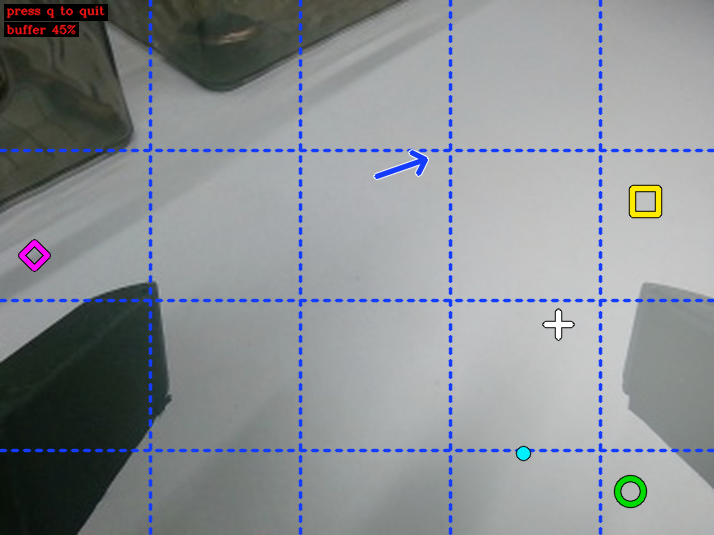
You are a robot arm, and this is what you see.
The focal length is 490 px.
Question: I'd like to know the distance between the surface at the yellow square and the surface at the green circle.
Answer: 0.115 meters

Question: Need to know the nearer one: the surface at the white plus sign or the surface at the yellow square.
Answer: The surface at the white plus sign

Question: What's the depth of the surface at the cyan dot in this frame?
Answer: 0.126 meters

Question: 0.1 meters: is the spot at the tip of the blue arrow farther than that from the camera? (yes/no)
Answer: Yes

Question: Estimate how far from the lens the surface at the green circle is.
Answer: 0.123 meters

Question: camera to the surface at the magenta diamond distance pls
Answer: 0.142 meters

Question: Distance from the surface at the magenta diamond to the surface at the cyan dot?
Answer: 0.150 meters

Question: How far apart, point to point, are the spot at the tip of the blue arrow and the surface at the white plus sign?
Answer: 0.079 meters

